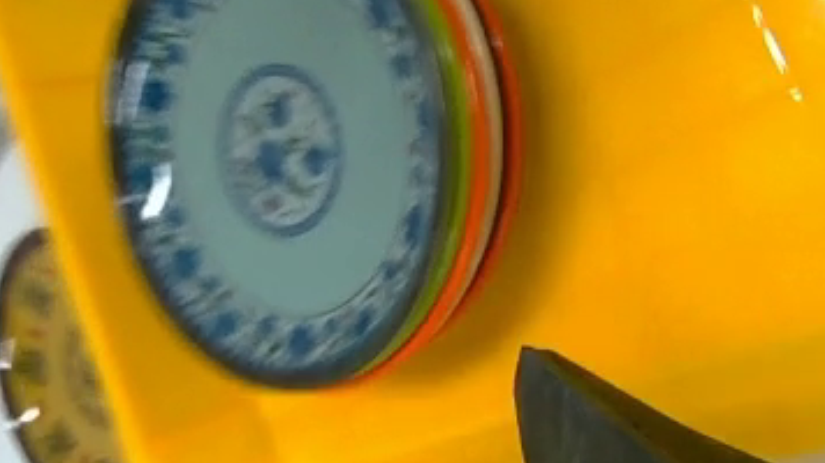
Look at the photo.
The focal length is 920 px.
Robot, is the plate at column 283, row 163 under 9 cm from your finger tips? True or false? false
